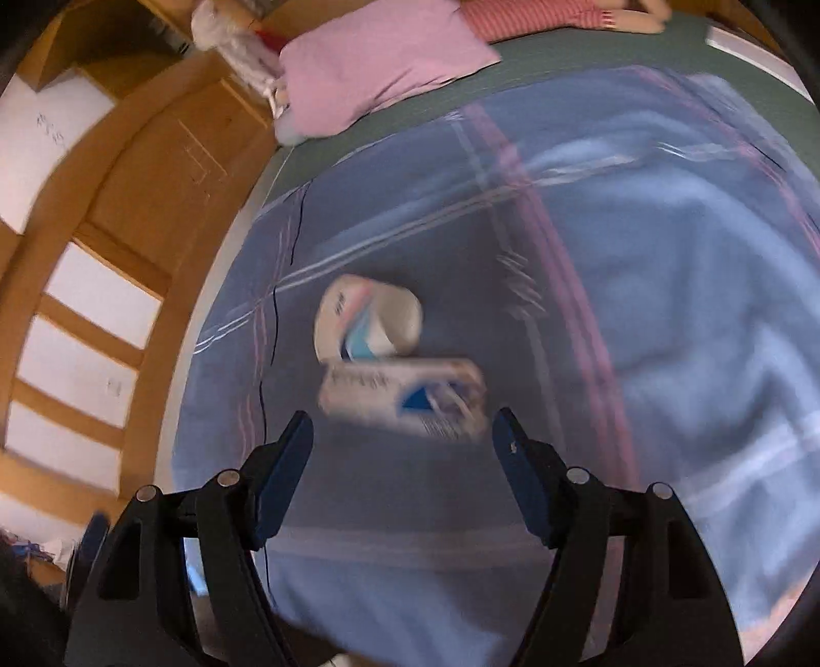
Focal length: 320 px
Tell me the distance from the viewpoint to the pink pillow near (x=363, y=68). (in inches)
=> 20.6 inches.
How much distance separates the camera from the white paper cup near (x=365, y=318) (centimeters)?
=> 25.6 centimeters.
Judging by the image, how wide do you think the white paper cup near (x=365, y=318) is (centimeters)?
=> 7.1 centimeters.
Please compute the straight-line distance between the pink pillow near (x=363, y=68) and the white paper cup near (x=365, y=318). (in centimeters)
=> 64.6 centimeters.
